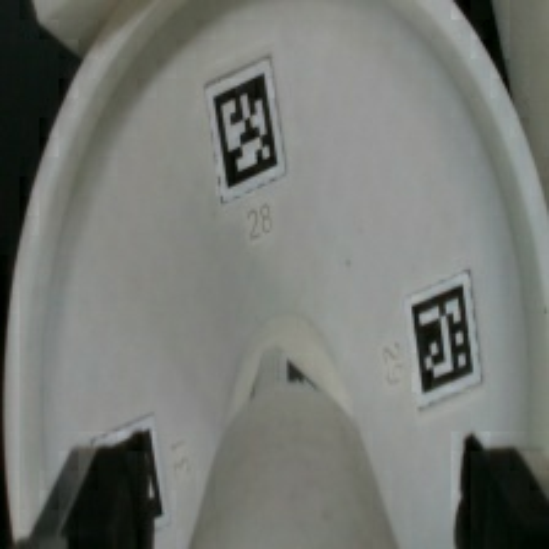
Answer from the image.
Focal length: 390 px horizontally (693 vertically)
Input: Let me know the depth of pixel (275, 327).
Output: about 147 mm
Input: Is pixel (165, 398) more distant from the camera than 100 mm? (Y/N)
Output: Y
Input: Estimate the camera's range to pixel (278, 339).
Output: about 144 mm
